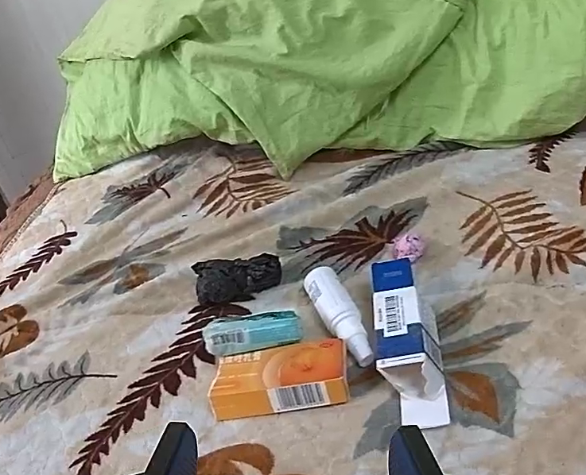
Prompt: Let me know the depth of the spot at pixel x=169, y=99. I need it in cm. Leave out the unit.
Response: 64.1

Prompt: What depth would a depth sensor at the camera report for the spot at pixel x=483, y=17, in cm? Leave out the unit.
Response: 58.6

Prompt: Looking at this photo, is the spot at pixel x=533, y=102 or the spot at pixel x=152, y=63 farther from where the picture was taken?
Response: spot at pixel x=152, y=63

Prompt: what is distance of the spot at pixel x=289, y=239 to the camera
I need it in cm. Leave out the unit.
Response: 51.2

